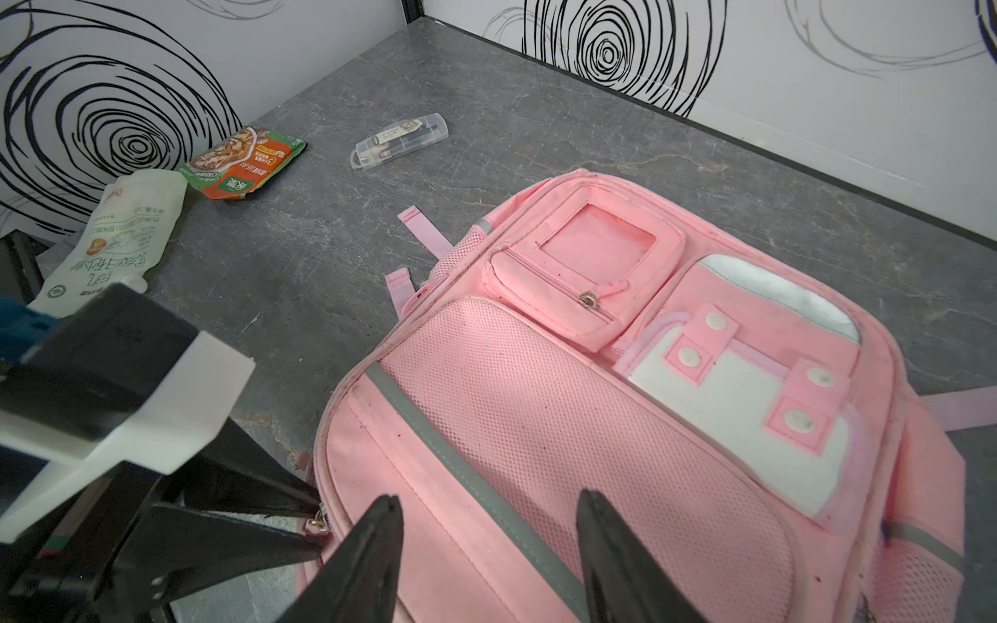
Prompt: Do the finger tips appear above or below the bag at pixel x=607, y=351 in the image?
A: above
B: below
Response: B: below

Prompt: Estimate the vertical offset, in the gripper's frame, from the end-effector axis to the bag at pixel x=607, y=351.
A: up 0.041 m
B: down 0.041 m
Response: B: down 0.041 m

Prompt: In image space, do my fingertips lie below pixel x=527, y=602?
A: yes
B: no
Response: B: no

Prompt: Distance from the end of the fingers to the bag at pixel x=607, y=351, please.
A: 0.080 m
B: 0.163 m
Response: B: 0.163 m

